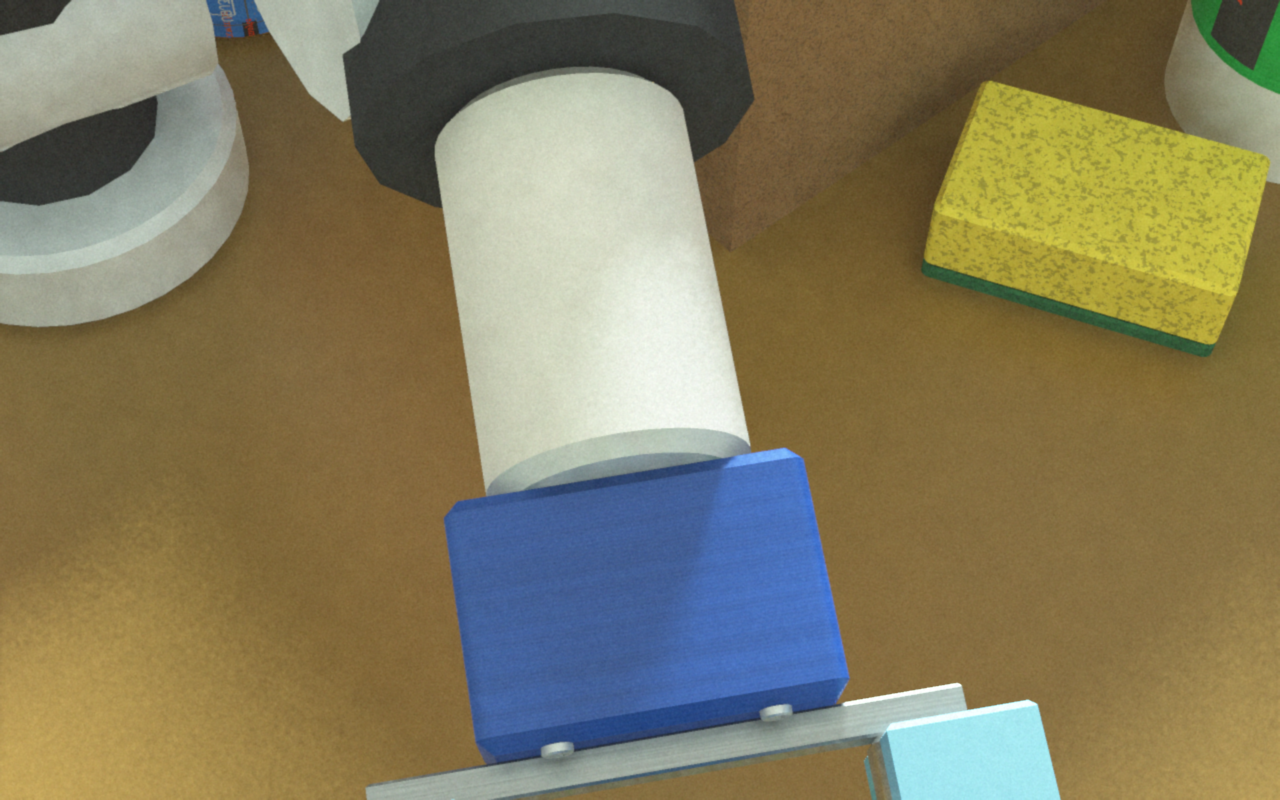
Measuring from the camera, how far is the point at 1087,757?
0.544 m

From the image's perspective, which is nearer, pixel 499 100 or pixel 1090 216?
pixel 499 100

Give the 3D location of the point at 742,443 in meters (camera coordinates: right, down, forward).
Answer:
(0.017, 0.007, 0.309)

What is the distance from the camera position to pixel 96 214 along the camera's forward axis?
2.007 feet

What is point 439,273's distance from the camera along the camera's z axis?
64.4 cm

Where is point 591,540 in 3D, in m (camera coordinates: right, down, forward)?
(-0.008, 0.022, 0.299)

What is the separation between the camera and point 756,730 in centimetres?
29.8

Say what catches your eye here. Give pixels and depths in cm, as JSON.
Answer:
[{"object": "sponge", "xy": [1096, 217], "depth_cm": 61.5}]

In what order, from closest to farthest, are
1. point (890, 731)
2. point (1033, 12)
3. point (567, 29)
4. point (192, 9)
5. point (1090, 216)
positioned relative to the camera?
1. point (890, 731)
2. point (567, 29)
3. point (192, 9)
4. point (1090, 216)
5. point (1033, 12)

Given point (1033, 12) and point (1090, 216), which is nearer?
point (1090, 216)

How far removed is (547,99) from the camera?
31.4cm

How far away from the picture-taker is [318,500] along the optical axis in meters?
0.591

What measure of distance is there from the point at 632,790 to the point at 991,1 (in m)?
0.304

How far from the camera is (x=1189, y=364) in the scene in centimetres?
62.5

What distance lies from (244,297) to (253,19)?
12.0 centimetres

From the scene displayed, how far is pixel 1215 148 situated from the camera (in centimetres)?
63.3

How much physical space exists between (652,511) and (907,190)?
0.389 metres

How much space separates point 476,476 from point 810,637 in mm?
313
